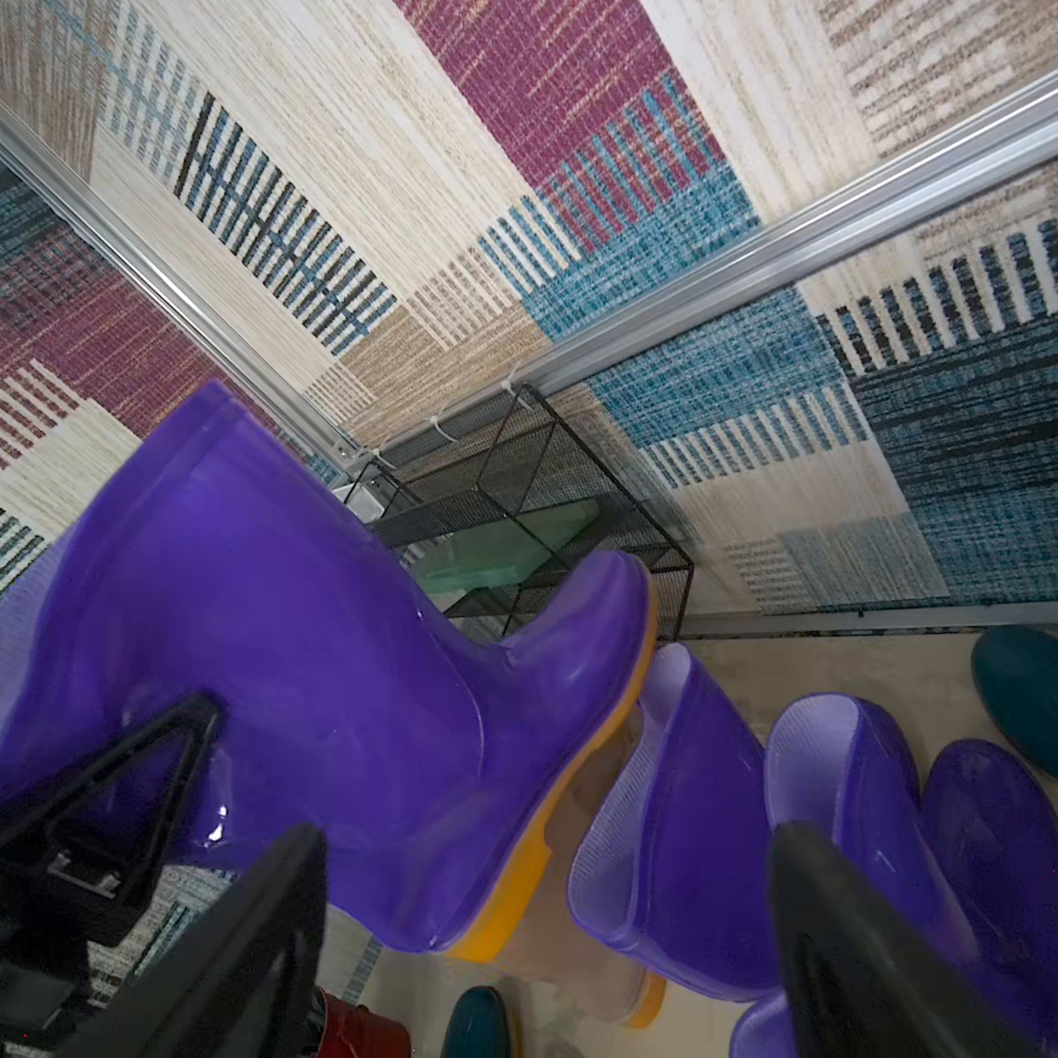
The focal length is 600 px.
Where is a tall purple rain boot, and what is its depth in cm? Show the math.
Position in the image: (214, 582)
Edge pixels: (14, 585), (551, 808)
Apparent size = √((551 − 14)² + (808 − 585)²) = 581 px
Physical size ≈ 24.6 cm
Depth = focal length × physical size ÷ apparent size = 600 × 24.6 ÷ 581 = 25.4 cm
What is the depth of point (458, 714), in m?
0.30
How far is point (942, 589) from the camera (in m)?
0.58
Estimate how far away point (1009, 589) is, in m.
0.55
